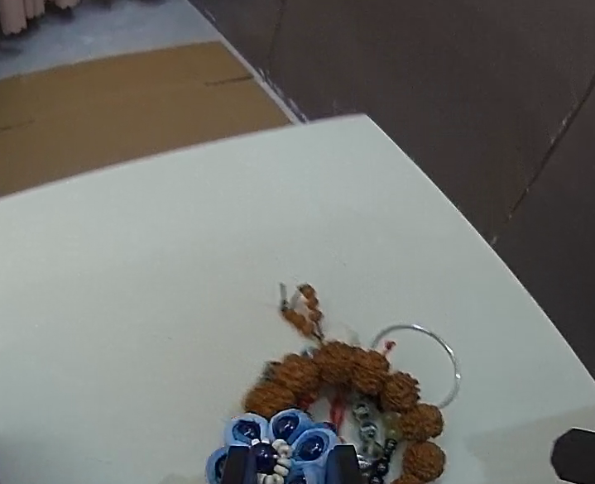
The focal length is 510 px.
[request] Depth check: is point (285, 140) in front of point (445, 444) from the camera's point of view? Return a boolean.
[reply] false
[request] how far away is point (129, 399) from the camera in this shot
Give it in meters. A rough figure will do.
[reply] 0.21 m
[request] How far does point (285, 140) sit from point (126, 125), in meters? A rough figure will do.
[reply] 0.82 m
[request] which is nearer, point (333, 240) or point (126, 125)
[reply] point (333, 240)
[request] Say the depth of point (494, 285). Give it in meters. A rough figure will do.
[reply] 0.30 m
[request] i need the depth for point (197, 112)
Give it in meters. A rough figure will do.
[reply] 1.14 m
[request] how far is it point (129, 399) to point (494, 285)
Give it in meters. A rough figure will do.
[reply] 0.22 m
